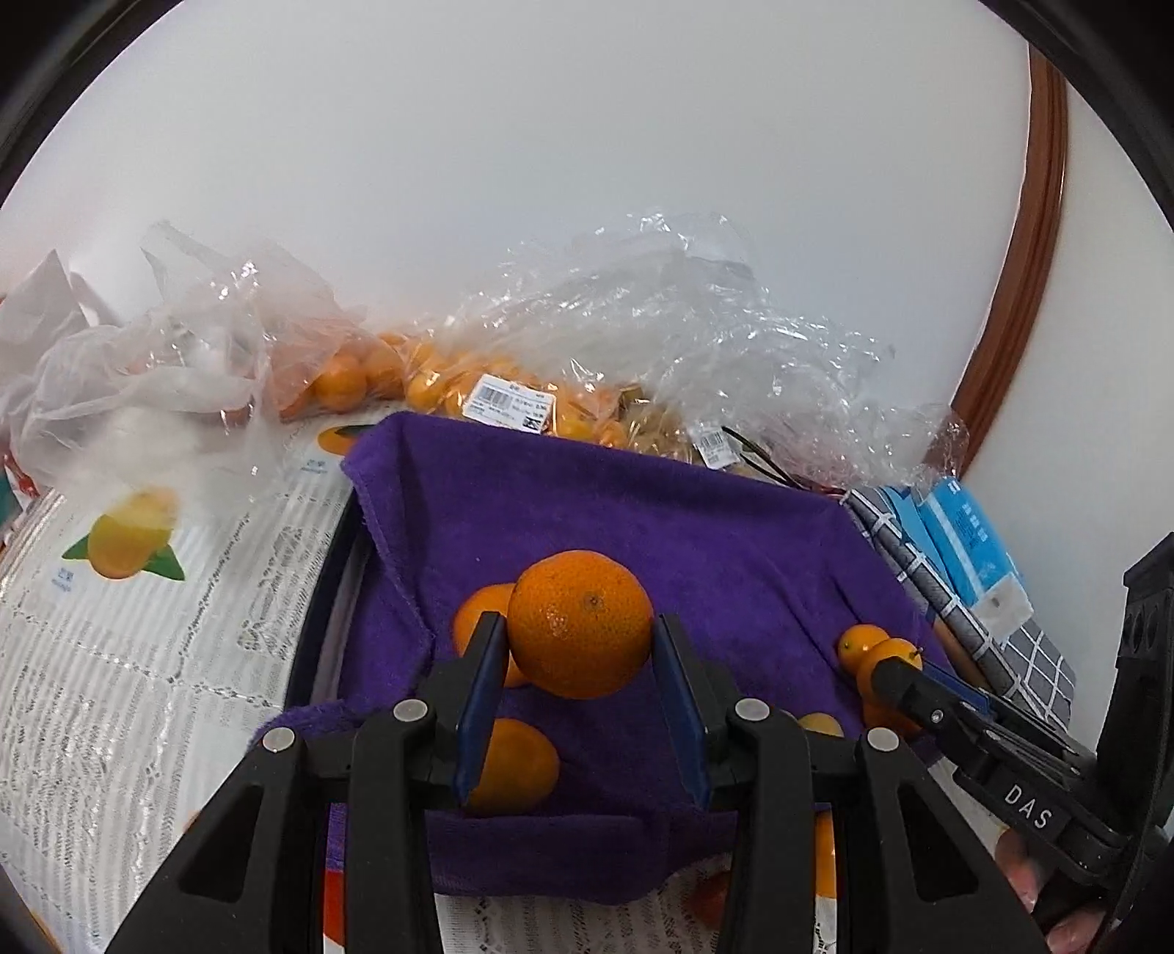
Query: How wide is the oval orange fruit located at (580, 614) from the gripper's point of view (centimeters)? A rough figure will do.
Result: Roughly 4 cm.
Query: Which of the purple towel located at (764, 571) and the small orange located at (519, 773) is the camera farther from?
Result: The purple towel is deeper.
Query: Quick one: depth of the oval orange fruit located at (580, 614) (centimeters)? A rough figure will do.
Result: Roughly 11 cm.
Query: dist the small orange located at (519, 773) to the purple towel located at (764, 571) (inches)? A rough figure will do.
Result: Looks like 8 in.
